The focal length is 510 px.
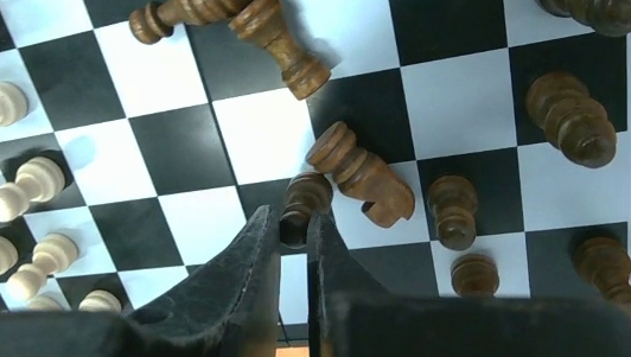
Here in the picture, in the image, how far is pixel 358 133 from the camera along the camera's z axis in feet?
0.547

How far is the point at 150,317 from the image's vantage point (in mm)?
72

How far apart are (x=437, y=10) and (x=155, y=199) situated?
0.395 feet

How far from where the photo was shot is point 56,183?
0.625ft

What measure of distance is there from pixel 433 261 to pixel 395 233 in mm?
18

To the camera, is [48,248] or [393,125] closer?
[393,125]

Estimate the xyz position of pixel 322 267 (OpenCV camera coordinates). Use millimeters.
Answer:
(1, 17, 97)

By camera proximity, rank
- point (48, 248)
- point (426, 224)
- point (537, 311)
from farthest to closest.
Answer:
point (48, 248) → point (426, 224) → point (537, 311)

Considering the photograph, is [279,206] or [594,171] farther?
[279,206]

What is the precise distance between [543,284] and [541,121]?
66mm

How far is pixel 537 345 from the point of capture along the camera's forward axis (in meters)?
0.032

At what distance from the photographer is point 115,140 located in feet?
0.604

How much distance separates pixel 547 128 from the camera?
13.6 cm

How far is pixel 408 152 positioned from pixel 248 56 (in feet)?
0.198

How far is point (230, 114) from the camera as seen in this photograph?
17.2 centimetres

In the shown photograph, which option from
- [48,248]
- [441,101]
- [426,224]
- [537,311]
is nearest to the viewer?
[537,311]

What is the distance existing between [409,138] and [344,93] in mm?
26

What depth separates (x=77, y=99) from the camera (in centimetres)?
17.9

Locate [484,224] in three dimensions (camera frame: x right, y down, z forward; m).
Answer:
(0.057, 0.016, 0.174)

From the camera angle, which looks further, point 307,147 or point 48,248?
point 48,248

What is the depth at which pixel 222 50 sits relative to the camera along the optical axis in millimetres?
162

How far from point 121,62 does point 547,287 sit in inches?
6.56

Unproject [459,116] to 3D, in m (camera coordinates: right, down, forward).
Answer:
(0.045, -0.019, 0.159)
